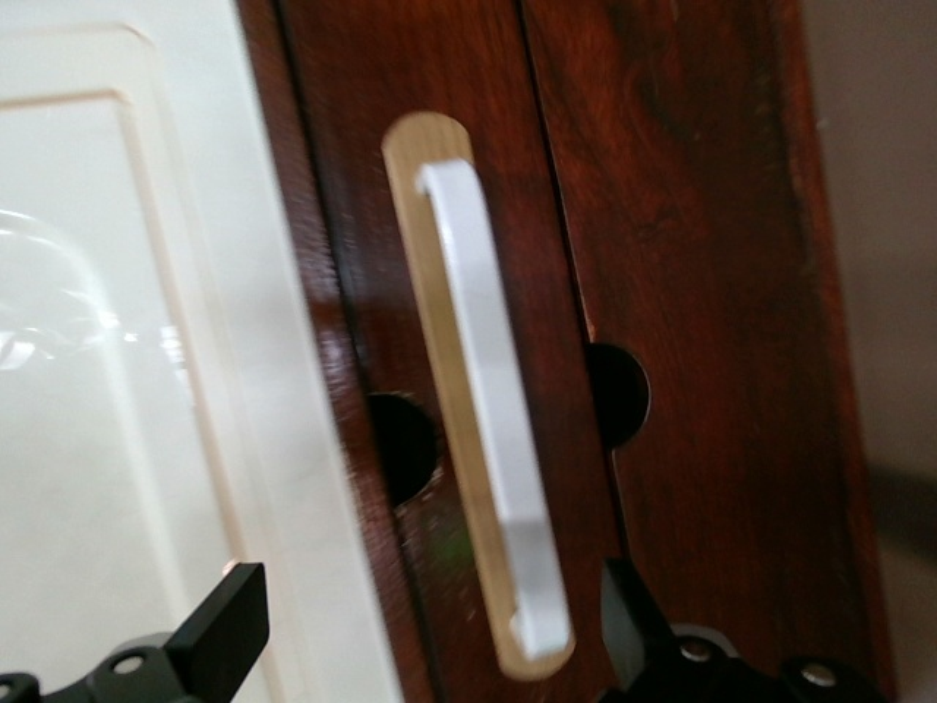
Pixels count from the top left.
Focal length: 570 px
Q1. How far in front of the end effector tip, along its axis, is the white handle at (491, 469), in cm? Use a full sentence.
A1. The forward offset of the white handle at (491, 469) from the gripper's fingertips along the gripper's pointing direction is 1.9 cm.

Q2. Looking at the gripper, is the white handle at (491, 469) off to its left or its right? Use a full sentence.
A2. Relative to the gripper, the white handle at (491, 469) is on the right.

